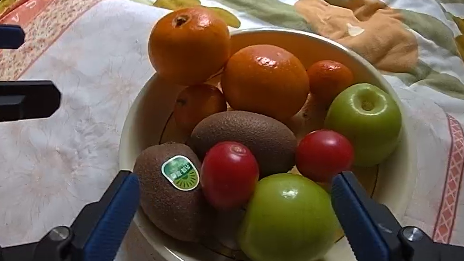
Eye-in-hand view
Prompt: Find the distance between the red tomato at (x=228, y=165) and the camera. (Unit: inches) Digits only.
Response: 5.3

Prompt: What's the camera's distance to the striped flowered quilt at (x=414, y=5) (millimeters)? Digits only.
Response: 527

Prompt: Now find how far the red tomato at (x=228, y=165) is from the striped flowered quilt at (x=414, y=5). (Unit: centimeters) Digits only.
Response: 62.0

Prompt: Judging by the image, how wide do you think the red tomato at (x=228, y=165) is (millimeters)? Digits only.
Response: 29

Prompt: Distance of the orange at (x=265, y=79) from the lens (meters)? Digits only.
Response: 0.179

